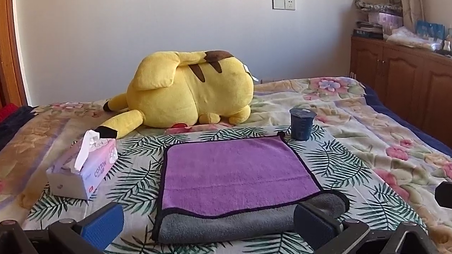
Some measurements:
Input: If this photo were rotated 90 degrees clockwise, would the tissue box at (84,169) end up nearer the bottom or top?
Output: top
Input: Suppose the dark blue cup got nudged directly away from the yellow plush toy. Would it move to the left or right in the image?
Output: right
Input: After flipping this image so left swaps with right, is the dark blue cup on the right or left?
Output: left
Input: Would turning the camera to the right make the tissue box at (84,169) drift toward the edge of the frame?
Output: yes
